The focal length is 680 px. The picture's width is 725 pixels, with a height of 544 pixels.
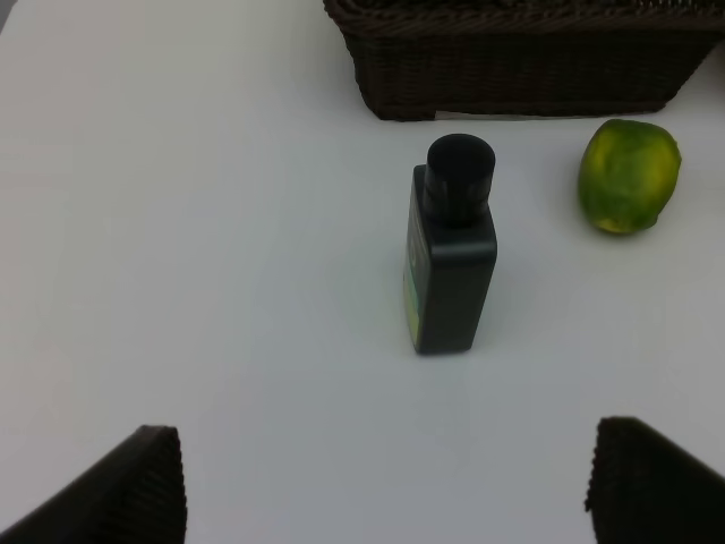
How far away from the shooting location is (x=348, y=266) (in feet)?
1.480

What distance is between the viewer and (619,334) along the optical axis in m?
0.423

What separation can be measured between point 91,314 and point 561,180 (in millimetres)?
332

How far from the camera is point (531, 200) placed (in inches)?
19.20

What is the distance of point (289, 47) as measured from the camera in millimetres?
586

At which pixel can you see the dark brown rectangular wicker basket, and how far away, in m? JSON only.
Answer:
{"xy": [521, 68], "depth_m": 0.484}

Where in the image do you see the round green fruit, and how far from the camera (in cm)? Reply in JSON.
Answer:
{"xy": [629, 175], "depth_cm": 43.4}

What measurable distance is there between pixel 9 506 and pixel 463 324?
0.840 feet

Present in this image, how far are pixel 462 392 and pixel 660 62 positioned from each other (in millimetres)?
276

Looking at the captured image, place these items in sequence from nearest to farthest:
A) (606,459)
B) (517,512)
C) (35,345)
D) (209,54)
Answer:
(606,459) → (517,512) → (35,345) → (209,54)

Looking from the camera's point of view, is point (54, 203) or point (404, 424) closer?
point (404, 424)

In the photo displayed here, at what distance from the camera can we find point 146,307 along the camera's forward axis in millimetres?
430

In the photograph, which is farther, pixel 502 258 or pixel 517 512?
pixel 502 258

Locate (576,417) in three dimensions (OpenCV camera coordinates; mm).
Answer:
(117, 80, 391)

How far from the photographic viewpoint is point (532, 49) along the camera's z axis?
0.467 m

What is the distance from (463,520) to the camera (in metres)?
0.356

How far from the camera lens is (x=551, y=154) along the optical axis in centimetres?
51.5

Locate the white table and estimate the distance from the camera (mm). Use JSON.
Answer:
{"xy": [171, 227], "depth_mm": 468}

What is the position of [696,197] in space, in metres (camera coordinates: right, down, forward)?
(0.232, -0.055, 0.491)

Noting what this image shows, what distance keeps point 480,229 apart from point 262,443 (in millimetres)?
167
